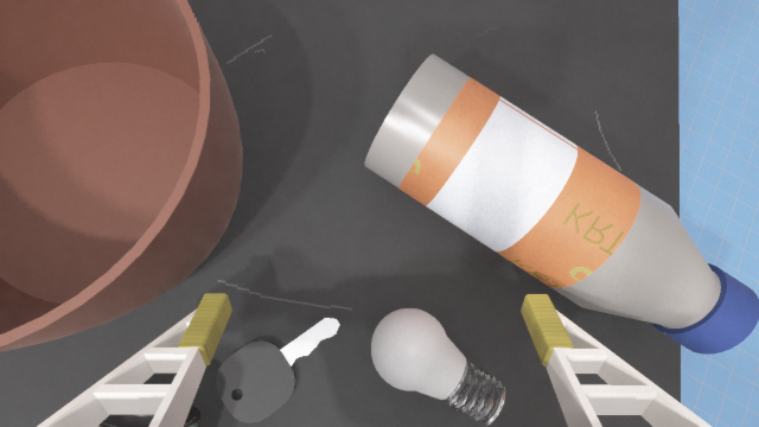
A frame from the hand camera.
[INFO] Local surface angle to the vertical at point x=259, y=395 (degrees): 90
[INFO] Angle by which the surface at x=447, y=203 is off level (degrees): 72
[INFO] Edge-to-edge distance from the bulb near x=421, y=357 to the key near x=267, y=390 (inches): 0.6
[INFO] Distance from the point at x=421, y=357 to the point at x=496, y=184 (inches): 2.4
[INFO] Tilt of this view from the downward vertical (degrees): 13
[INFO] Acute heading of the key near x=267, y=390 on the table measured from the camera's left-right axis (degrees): 35
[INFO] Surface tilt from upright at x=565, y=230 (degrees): 56
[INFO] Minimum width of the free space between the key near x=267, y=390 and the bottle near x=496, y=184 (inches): 2.2
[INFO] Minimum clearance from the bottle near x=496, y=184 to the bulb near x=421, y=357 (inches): 1.3
